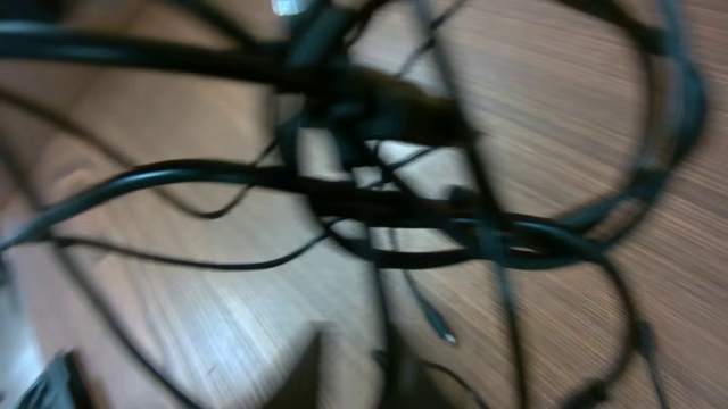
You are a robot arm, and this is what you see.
The camera is separated from the surface at x=197, y=120 by 0.489 metres.
Behind the surface at x=514, y=203, at a greater camera distance, sits the surface at x=138, y=228, by 0.194 metres.
The surface at x=601, y=334 is at a depth of 0.239 metres.
The estimated depth of the surface at x=655, y=26 from the camera is 0.277 metres.
From where the picture was taken, the surface at x=600, y=376 is about 0.233 metres away.
The segment joining the surface at x=197, y=120 and the surface at x=600, y=376 has a length of 0.501 metres.
The depth of the surface at x=448, y=156 is 0.320 metres.
